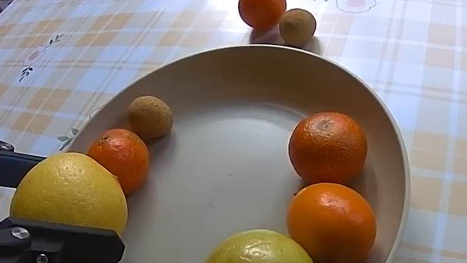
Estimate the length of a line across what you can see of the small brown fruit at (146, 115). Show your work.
Actual span ≈ 3.0 cm
Opposite edges: (130, 103), (169, 132)
Apparent span = √((169 - 130)² + (132 - 103)²) = 49 px
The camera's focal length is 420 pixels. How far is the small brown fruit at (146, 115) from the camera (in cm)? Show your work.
Depth = focal length · actual span / apparent span = 420 · 3.0 / 49 = 25.7 cm
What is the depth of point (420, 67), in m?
0.244
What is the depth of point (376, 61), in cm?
25.6
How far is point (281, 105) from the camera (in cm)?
24.5
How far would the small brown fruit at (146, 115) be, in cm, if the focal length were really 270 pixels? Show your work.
Depth = focal length · actual span / apparent span = 270 · 3.0 / 49 = 16.5 cm
